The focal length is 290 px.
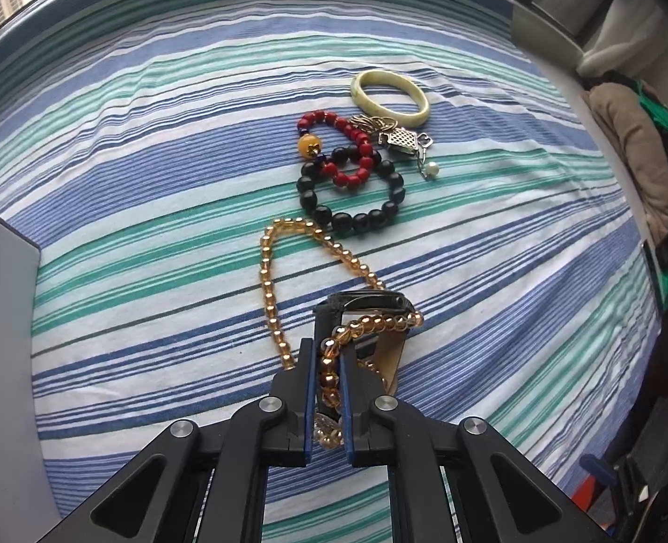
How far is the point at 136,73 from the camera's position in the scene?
197 millimetres

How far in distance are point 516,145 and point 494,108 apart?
6.4 cm

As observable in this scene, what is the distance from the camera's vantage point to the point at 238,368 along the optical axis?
14.7 cm

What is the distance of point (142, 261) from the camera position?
0.151m

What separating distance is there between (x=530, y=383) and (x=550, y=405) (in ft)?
0.134

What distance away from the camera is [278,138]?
19.8cm

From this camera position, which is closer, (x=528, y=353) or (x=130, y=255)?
(x=130, y=255)

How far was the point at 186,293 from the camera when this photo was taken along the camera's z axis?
0.152 meters

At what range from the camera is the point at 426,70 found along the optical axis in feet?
0.890

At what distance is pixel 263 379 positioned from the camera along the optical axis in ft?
0.485

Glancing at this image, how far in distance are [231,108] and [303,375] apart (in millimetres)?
213

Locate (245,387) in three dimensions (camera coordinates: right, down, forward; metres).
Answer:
(-0.048, 0.063, 0.144)

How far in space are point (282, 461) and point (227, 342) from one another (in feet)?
0.321

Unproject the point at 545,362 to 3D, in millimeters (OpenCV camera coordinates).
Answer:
(181, 77, 190)

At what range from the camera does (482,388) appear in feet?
0.563

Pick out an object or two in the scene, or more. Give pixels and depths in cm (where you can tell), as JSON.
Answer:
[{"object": "metal charm keyring", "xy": [402, 141]}, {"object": "black bead bracelet", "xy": [350, 219]}, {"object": "red bead bracelet", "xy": [355, 144]}, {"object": "pale green bangle", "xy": [390, 92]}, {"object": "black watch strap", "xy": [364, 303], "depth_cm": 13.1}, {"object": "gold bead necklace", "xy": [271, 286]}]

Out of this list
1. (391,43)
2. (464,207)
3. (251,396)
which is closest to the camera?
(251,396)

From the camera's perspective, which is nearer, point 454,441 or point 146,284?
point 454,441
